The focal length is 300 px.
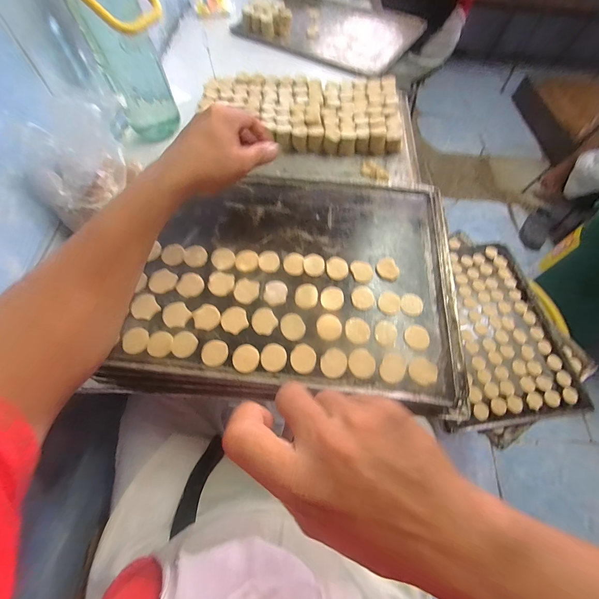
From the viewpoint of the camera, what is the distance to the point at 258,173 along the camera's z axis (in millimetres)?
488

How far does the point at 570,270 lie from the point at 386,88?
3.201 ft

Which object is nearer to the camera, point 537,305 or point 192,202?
point 192,202

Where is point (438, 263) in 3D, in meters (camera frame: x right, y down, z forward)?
(0.192, -0.050, 0.408)

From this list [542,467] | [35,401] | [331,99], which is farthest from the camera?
[542,467]

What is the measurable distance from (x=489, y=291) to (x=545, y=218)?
120.3 centimetres

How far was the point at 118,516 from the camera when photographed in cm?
42.7

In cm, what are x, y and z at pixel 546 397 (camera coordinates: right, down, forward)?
(53.2, 21.1, 63.7)

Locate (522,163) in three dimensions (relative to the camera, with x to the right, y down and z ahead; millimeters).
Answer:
(1446, -880, 1918)

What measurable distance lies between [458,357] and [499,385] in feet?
1.28

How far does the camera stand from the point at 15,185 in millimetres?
402

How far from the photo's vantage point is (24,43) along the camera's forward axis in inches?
15.91

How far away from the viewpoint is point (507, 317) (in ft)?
2.33

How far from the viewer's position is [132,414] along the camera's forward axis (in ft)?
1.68

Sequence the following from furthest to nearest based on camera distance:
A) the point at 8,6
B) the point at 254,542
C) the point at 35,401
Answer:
the point at 8,6
the point at 254,542
the point at 35,401

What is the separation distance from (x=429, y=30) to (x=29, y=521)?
169.7 centimetres

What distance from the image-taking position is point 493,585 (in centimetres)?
14.4

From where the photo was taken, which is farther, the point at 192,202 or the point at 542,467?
the point at 542,467

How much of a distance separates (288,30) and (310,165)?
0.55m

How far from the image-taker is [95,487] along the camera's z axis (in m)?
0.59

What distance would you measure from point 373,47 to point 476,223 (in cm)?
118.7

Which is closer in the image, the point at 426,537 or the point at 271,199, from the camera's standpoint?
the point at 426,537

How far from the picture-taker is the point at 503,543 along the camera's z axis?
0.487ft
